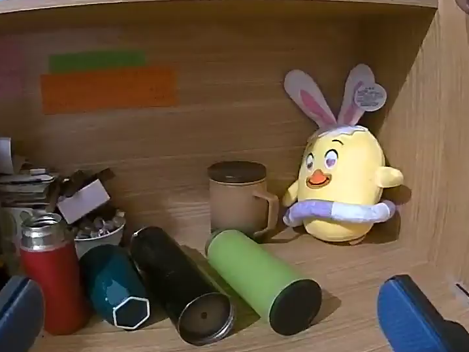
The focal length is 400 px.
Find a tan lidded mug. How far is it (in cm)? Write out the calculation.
Position in the image: (238, 197)
Edges: (209, 202), (278, 197)
Size in the image = sqrt((278 - 209)**2 + (202 - 197)**2) = 69 px
Actual size ~ 10.6 cm
Depth = focal length * actual size / size in the image = 400 * 10.6 / 69 = 61.4 cm
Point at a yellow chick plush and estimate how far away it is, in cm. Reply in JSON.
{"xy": [343, 190], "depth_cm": 55.4}
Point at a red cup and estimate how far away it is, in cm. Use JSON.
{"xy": [52, 279], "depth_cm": 38.1}
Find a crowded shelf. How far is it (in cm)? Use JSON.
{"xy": [147, 0], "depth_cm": 37.7}
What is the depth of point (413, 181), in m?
0.551
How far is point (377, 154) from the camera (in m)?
0.563
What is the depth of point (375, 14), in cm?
55.0
